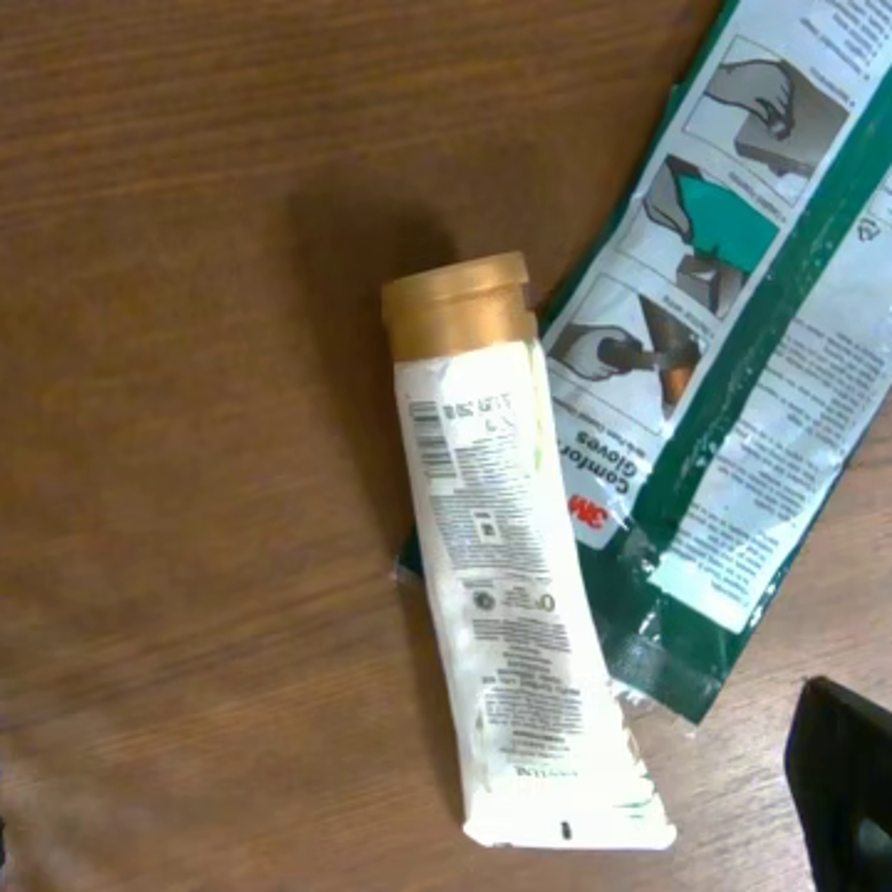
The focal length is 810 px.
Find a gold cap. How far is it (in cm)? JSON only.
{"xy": [457, 310], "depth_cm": 24.0}
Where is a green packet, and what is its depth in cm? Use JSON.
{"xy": [865, 115], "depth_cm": 28.8}
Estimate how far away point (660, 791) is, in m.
0.32
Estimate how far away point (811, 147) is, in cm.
28.6
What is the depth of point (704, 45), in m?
0.28
